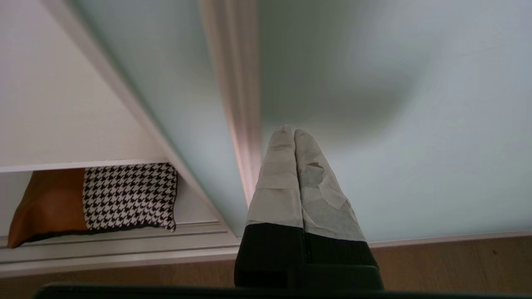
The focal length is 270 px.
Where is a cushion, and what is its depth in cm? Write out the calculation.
Position in the image: (103, 199)
Endpoints: (15, 210), (176, 193)
Size in the image = √((176 − 15)² + (210 − 193)²) = 162 px
Real size ≈ 39.9 cm
Depth = focal length × real size / size in the image = 270 × 39.9 / 162 = 66.5 cm
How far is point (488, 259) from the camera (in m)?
0.880
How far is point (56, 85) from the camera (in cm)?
42.8
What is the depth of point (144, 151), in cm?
37.9
